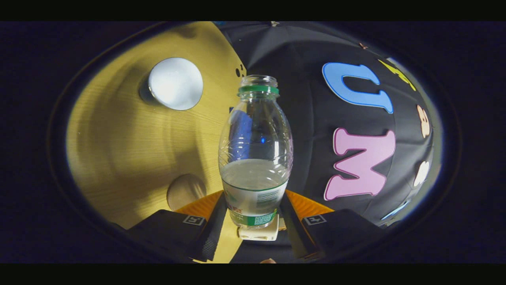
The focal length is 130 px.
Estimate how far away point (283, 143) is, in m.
0.094
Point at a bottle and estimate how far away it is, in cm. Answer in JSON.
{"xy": [255, 149], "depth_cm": 9.0}
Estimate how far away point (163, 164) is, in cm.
13.0
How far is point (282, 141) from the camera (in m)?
0.094
